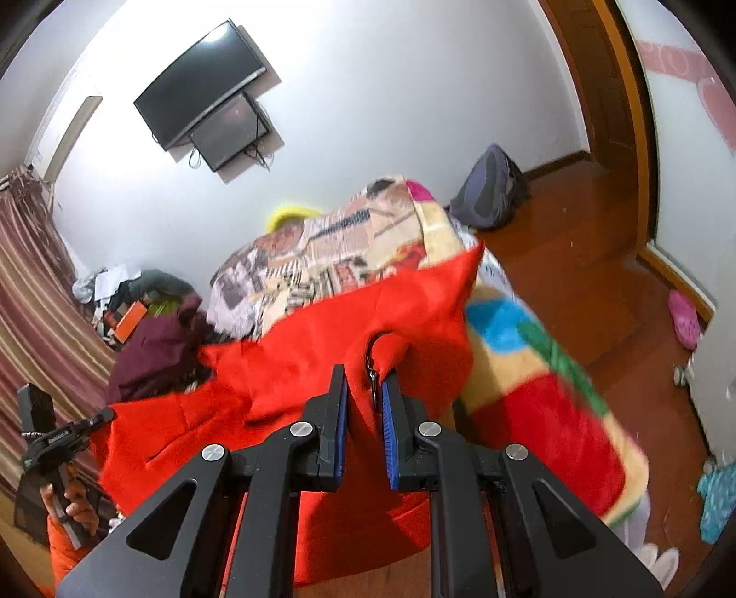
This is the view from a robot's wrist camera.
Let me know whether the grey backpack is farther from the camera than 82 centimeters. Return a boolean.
true

